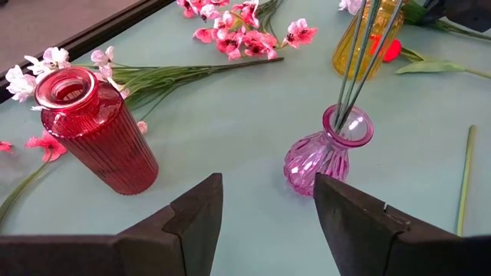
The straight-line distance between the gripper tips and the pink vase @ (330,149) is 101 mm.
Relative to the gripper, the red vase @ (93,126) is on the left.
The approach-axis offset between the TCP and the red vase @ (93,126) is 58 mm.
